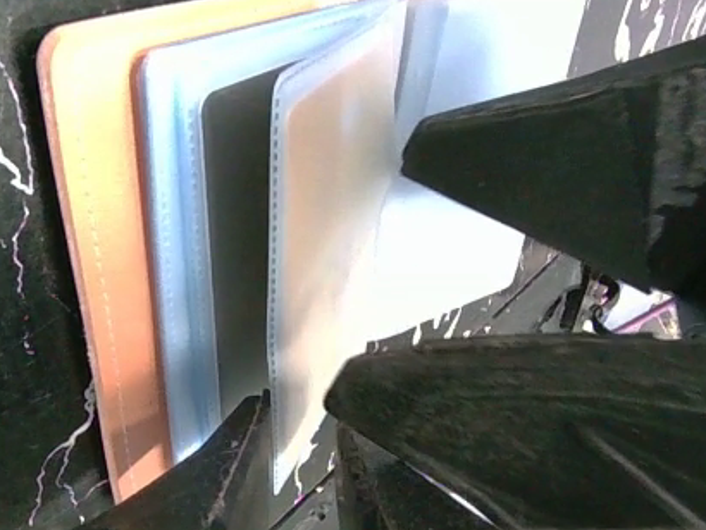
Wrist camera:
Question: Give the 3D distance separating point (x=637, y=155) and point (x=30, y=2).
Answer: About 12.1 cm

Question: Give the 3D distance separating point (x=59, y=110) and point (x=622, y=448).
Answer: About 9.2 cm

Question: Give the 3D distance separating point (x=281, y=33) and point (x=441, y=86).
Answer: About 5.6 cm

Question: Point (x=637, y=155) or point (x=30, y=2): which one is nearer the camera?
Answer: Point (x=30, y=2)

Question: Estimate depth: point (x=59, y=110).
Answer: About 9.6 cm

